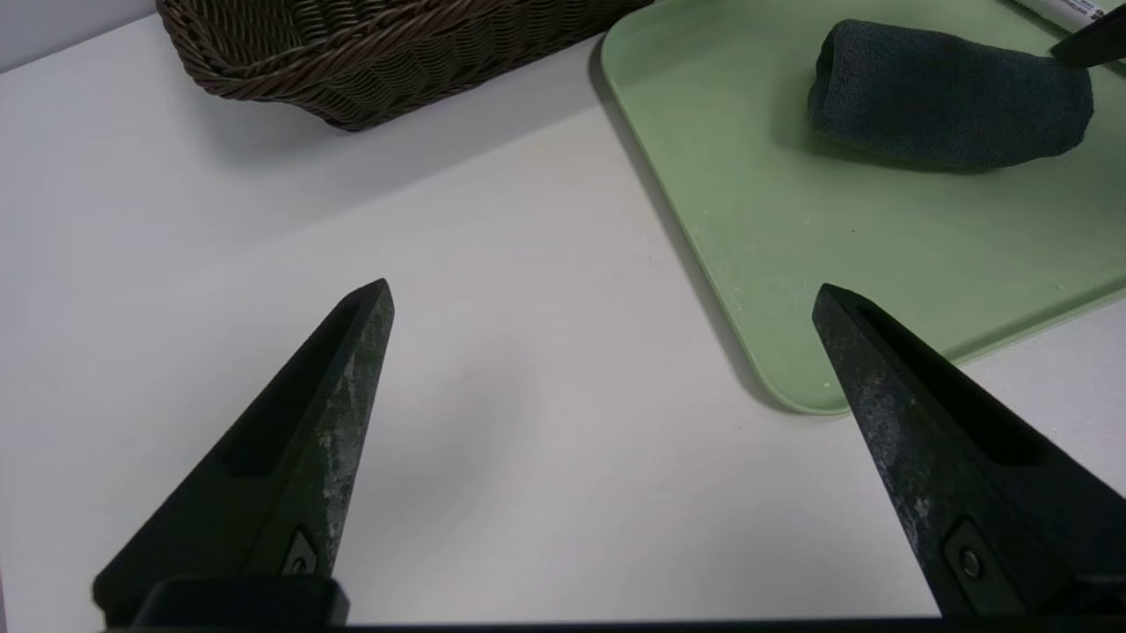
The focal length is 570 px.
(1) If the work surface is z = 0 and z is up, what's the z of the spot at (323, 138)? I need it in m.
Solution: It's 0.000 metres up.
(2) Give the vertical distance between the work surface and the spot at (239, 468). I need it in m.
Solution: Its height is 0.234 metres.
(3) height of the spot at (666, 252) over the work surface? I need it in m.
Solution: It's 0.000 metres up.
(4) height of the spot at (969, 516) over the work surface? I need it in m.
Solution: It's 0.221 metres up.
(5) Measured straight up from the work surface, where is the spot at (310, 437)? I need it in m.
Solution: It's 0.229 metres up.
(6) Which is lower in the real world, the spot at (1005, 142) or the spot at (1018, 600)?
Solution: It's the spot at (1005, 142).
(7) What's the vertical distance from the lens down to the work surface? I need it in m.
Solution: The camera is at 0.307 metres.
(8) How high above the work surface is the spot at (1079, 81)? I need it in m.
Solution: It's 0.046 metres up.
